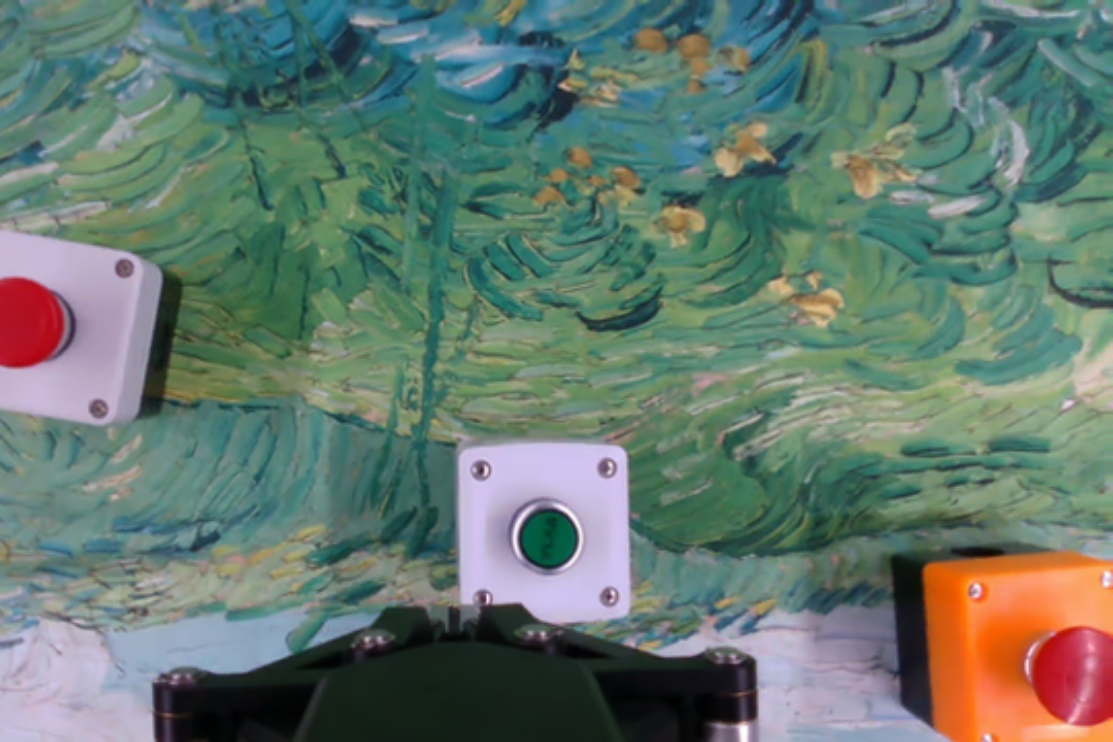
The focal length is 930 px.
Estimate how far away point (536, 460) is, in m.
0.38
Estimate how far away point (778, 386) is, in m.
0.46
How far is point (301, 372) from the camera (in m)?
0.45
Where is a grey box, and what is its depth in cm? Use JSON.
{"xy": [545, 530], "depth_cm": 37.1}
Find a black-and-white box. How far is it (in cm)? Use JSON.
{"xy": [50, 326], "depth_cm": 35.9}
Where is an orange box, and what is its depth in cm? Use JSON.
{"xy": [1019, 644], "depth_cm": 39.8}
